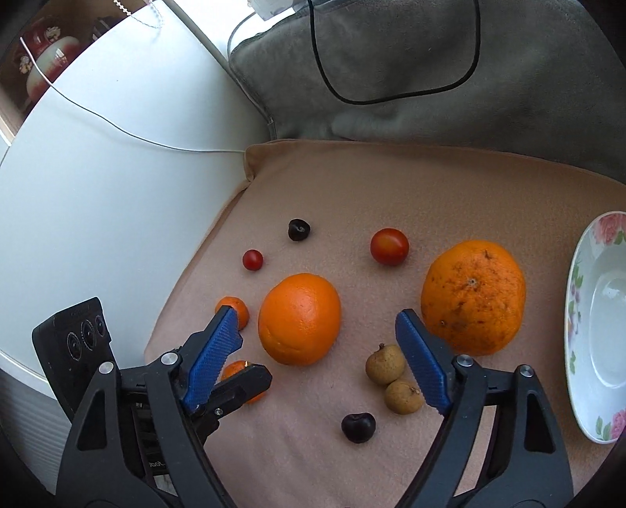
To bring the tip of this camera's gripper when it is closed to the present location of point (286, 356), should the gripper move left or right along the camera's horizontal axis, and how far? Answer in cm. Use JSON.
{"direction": "left", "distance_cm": 2.1}

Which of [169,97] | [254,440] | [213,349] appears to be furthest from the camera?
[169,97]

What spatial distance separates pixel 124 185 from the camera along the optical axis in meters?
0.247

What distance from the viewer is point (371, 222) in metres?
0.234

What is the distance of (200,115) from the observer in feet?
0.989

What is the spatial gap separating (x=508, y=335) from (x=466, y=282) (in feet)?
0.142

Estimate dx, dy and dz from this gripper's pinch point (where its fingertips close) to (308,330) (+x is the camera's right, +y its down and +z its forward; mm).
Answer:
(-5, 21, 30)

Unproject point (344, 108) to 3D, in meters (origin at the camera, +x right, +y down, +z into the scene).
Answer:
(0.038, -0.177, 0.271)

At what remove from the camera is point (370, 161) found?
276 millimetres

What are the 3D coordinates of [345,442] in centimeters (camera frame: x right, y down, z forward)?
(2.3, 14.6, 13.5)

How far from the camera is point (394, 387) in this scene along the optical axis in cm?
13.2

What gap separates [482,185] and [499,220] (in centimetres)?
4.2

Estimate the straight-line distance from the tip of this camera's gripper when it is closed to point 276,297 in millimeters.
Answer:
55

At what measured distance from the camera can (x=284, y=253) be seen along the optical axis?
0.273 metres

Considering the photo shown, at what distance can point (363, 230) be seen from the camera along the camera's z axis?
23.5 cm

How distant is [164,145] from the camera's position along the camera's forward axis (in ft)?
0.904

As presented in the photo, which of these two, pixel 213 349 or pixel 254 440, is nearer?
pixel 213 349

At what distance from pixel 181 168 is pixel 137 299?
0.703 ft

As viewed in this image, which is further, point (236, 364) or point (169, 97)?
point (169, 97)

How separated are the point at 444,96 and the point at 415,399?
244 millimetres

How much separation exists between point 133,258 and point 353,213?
314 millimetres

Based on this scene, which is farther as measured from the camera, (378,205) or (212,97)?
(212,97)

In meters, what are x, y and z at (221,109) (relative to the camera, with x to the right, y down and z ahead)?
(-0.150, -0.222, 0.323)

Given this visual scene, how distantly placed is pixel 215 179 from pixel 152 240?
0.458 feet

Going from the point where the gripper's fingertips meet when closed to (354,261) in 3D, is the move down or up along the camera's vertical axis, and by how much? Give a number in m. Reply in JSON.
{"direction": "up", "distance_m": 0.023}

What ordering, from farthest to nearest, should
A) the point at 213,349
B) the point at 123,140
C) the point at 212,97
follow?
the point at 212,97
the point at 123,140
the point at 213,349

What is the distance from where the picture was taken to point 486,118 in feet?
0.489
